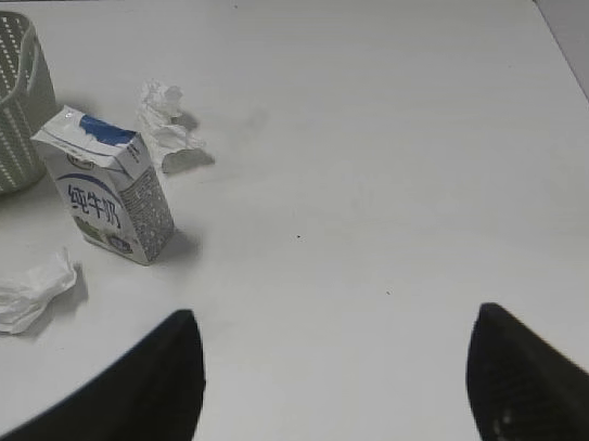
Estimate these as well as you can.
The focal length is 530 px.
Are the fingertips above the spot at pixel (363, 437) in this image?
Yes
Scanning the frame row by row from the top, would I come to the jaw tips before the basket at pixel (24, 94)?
No
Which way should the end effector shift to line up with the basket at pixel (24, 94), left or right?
Left
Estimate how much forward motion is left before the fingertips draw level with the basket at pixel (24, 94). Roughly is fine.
35 centimeters
